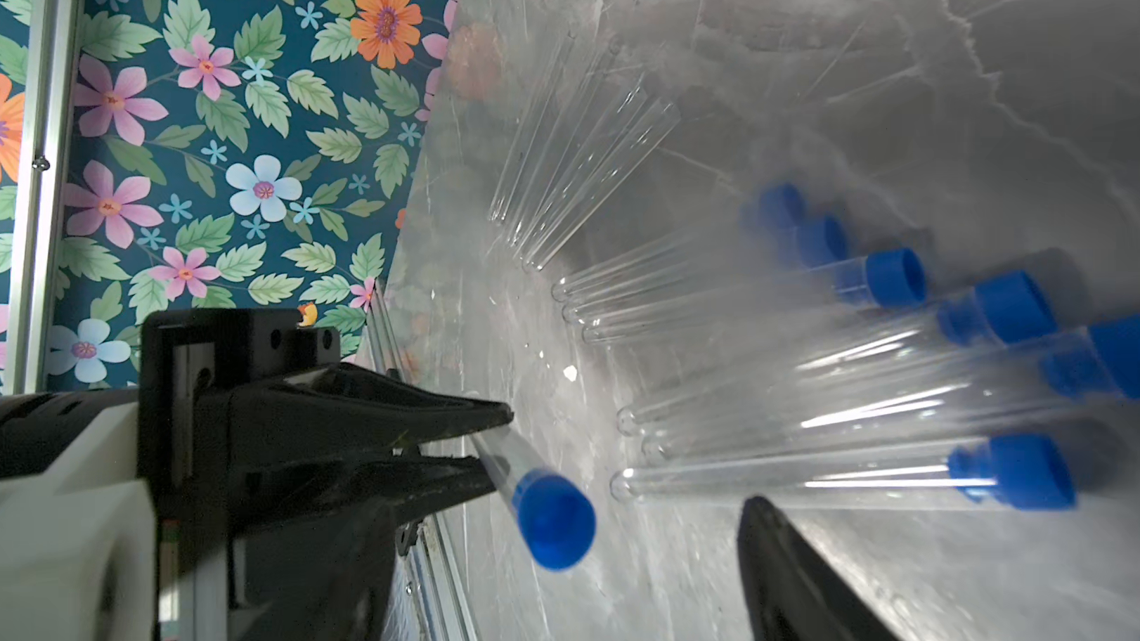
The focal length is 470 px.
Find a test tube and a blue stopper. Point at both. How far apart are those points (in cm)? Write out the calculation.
Test tube: pixel (973, 471), depth ≈ 11.3 cm
Blue stopper: pixel (1020, 460), depth ≈ 10.6 cm
Difference across the image ≈ 0.7 cm
Depth difference = 11.3 - 10.6 = 0.7 cm
Total distance = sqrt(difference across the image^2 + depth difference^2) = sqrt(0.7^2 + 0.7^2) = 1.0 cm
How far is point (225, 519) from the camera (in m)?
0.14
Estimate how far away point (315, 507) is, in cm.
14.8
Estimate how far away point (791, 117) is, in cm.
18.3
